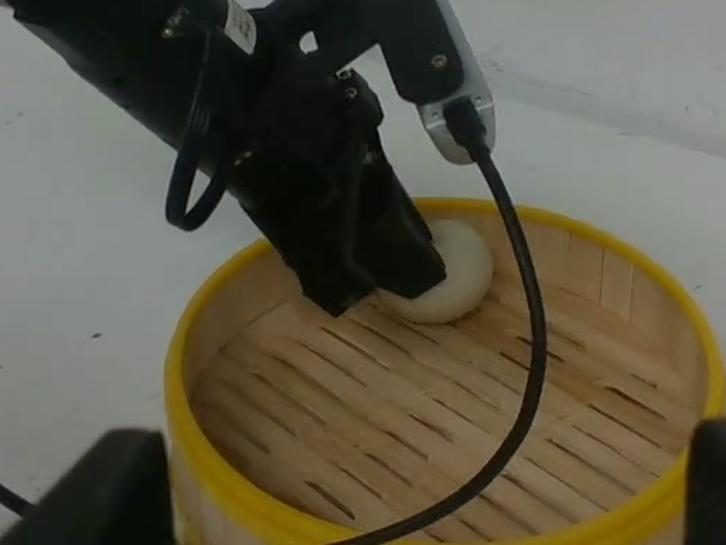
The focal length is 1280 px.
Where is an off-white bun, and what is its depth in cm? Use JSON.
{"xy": [442, 306], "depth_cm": 59.4}
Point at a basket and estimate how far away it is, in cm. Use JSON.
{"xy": [341, 412], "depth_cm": 55.6}
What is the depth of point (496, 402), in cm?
56.0
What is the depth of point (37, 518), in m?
0.097
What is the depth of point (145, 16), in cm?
42.1
